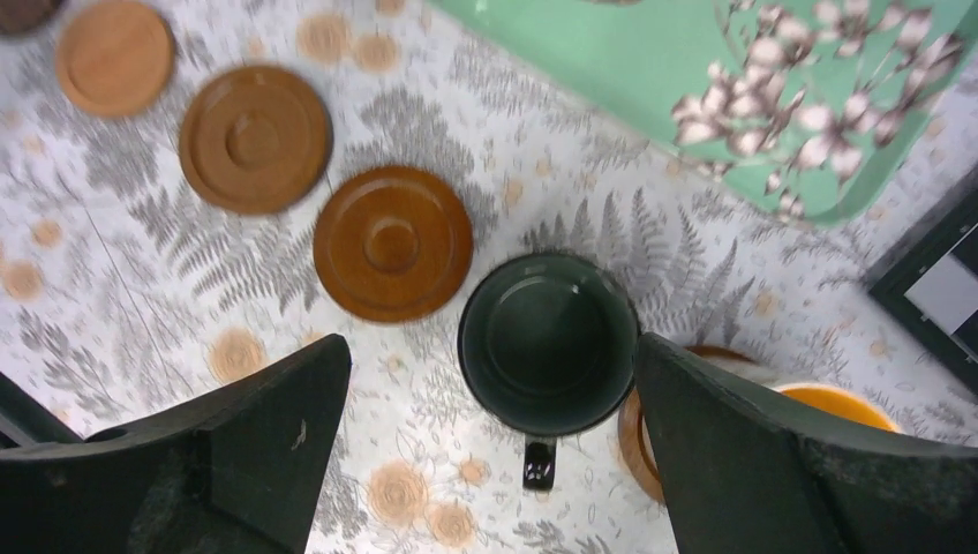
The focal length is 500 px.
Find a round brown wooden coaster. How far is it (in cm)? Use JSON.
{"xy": [392, 239], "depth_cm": 34.2}
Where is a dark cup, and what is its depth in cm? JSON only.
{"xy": [555, 386], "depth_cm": 27.7}
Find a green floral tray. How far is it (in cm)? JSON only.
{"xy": [782, 89], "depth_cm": 33.2}
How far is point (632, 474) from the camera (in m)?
0.329
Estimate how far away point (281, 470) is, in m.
0.103
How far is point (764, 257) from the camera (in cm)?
33.1
